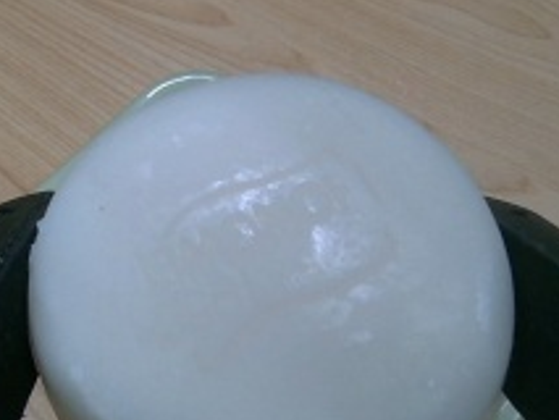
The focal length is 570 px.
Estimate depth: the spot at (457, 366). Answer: Around 72 mm.
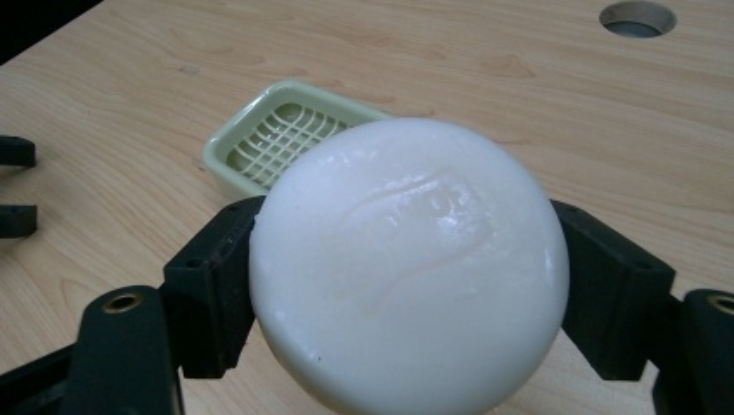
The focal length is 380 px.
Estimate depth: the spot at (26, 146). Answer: Around 289 mm.
